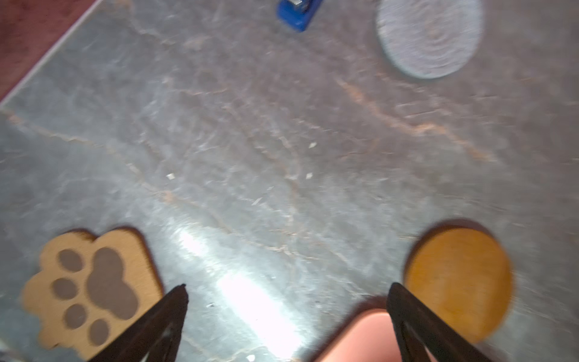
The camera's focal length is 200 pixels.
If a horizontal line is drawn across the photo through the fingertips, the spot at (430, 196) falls above it.
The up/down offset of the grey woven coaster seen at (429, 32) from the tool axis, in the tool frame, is 0.119 m up.
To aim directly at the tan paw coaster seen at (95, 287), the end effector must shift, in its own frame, down.
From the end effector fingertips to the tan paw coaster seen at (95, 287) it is 0.215 m.
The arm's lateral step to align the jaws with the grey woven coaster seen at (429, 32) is 0.143 m right.
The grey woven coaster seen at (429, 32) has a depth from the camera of 0.202 m.
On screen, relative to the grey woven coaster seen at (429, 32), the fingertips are lower.
